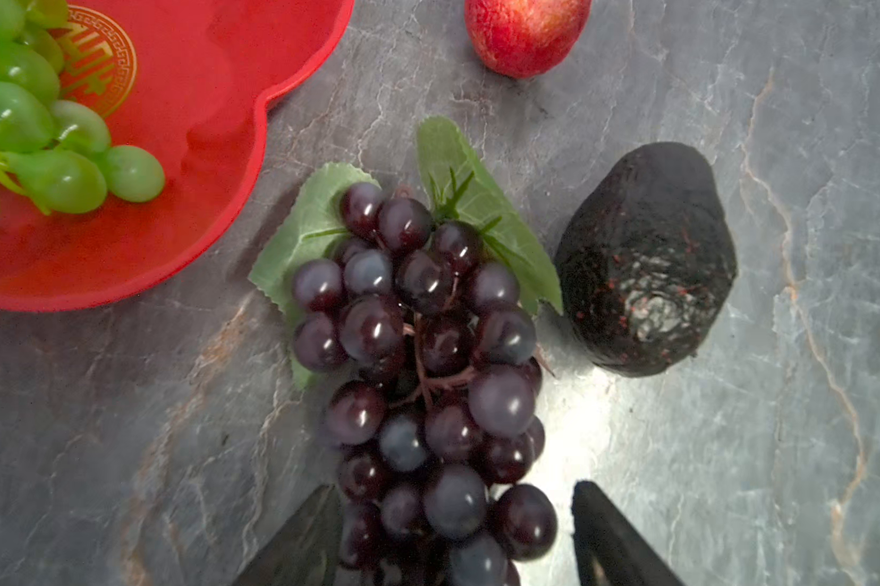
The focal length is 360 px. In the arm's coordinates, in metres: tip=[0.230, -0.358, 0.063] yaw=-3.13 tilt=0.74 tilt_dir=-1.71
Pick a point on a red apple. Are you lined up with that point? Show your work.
Red apple: pixel (523, 25)
Where the gripper would land if it went straight down: (442, 505)
Gap right in the image ≈ 0.033 m
Gap up in the image ≈ 0.165 m
Image right, in the arm's axes = (cos(yaw), sin(yaw)) = (cos(-3.13), sin(-3.13)) = (-1.000, -0.012)
Image up, in the arm's axes = (-sin(yaw), cos(yaw)) = (0.012, -1.000)
Move = gap right × image right + gap up × image up = 0.033 × (-1.000, -0.012) + 0.165 × (0.012, -1.000) = (-0.031, -0.165) m
New position = tip + move = (0.230, -0.358) + (-0.031, -0.165) = (0.199, -0.523) m
Length of the move = √((-0.031)² + (-0.165)²) = 0.168 m
Lined up (within 0.02 m)? 0.168 ≥ 0.02, so no
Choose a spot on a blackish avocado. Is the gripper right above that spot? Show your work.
Blackish avocado: pixel (647, 266)
Where the gripper would land if it went straight down: (442, 505)
Gap right in the image ≈ 0.064 m
Gap up in the image ≈ 0.064 m
Image right, in the arm's axes = (cos(yaw), sin(yaw)) = (cos(-3.13), sin(-3.13)) = (-1.000, -0.012)
Image up, in the arm's axes = (-sin(yaw), cos(yaw)) = (0.012, -1.000)
Move = gap right × image right + gap up × image up = 0.064 × (-1.000, -0.012) + 0.064 × (0.012, -1.000) = (-0.063, -0.065) m
New position = tip + move = (0.230, -0.358) + (-0.063, -0.065) = (0.167, -0.423) m
Length of the move = √((-0.063)² + (-0.065)²) = 0.091 m
Lined up (within 0.02 m)? 0.091 ≥ 0.02, so no
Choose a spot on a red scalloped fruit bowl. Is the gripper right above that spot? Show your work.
Red scalloped fruit bowl: pixel (218, 43)
Where the gripper would land if it went straight down: (442, 505)
Gap right in the image ≈ -0.098 m
Gap up in the image ≈ 0.175 m
Image right, in the arm's axes = (cos(yaw), sin(yaw)) = (cos(-3.13), sin(-3.13)) = (-1.000, -0.012)
Image up, in the arm's axes = (-sin(yaw), cos(yaw)) = (0.012, -1.000)
Move = gap right × image right + gap up × image up = -0.098 × (-1.000, -0.012) + 0.175 × (0.012, -1.000) = (0.100, -0.174) m
New position = tip + move = (0.230, -0.358) + (0.100, -0.174) = (0.330, -0.532) m
Length of the move = √(0.100² + (-0.174)²) = 0.201 m
Lined up (within 0.02 m)? 0.201 ≥ 0.02, so no
